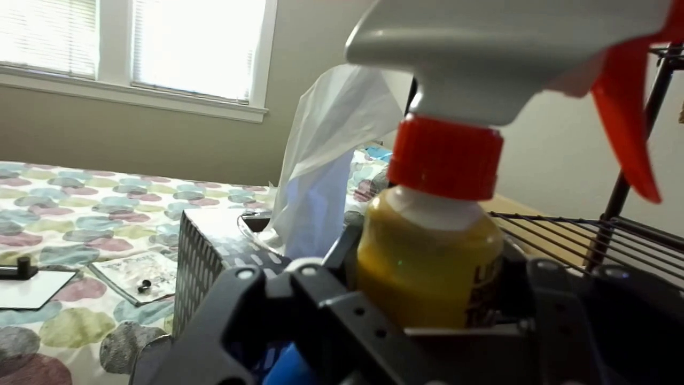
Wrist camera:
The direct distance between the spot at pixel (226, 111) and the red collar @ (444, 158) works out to two hundred eighty-four centimetres.
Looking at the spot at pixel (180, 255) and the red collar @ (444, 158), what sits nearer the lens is the red collar @ (444, 158).
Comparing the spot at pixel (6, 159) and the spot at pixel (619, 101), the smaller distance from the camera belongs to the spot at pixel (619, 101).
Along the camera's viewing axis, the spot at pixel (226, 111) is two hundred seventy-six centimetres out.
